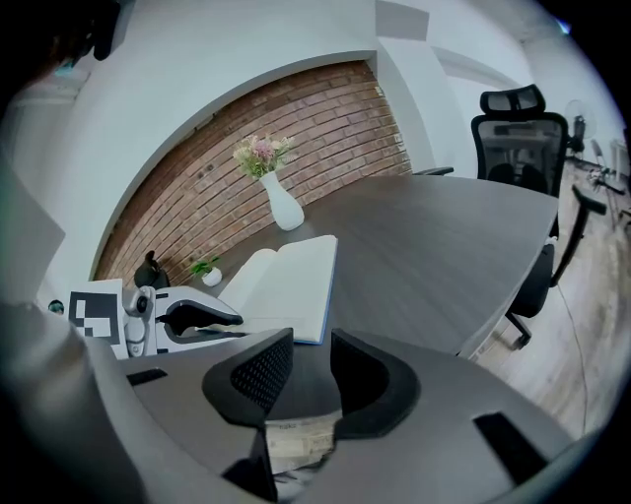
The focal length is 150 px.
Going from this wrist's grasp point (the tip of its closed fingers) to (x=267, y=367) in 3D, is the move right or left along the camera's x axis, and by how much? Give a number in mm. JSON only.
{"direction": "left", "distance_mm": 18}

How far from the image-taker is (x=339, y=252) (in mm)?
252

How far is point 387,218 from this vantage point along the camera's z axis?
26.9 centimetres

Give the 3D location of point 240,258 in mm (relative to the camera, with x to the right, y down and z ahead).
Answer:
(-275, 5, 533)

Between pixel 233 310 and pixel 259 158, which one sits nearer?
pixel 233 310

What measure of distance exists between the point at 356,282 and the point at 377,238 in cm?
9.6

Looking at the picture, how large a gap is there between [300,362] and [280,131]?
0.887m

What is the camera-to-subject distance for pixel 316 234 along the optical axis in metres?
0.365

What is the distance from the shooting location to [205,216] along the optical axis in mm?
718

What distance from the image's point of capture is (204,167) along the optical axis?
24.09 inches

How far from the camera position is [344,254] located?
0.239 meters

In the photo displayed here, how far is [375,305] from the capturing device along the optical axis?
141 mm

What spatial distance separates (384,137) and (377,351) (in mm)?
1020

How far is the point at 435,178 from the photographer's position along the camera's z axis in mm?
322

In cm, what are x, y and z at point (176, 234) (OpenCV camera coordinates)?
(-83.0, -13.7, 72.3)

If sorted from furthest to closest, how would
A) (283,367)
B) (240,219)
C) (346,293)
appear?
1. (240,219)
2. (346,293)
3. (283,367)

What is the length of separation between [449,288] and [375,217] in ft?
0.727

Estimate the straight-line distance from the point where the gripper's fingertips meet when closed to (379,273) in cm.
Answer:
11.5

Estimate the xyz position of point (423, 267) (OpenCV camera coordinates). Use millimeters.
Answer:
(125, 12, 145)

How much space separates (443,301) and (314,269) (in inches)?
6.77

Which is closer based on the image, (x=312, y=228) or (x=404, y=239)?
(x=404, y=239)

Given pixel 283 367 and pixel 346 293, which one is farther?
pixel 346 293

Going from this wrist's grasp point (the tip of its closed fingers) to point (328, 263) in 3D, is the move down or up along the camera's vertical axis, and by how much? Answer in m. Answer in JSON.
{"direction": "up", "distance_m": 0.043}

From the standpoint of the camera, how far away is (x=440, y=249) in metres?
0.150

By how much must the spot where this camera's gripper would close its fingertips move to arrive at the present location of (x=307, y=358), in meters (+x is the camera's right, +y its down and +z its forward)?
(0.002, 0.045, 0.020)

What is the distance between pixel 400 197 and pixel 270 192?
15.35 inches

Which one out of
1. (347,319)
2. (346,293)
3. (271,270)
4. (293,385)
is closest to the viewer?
(293,385)
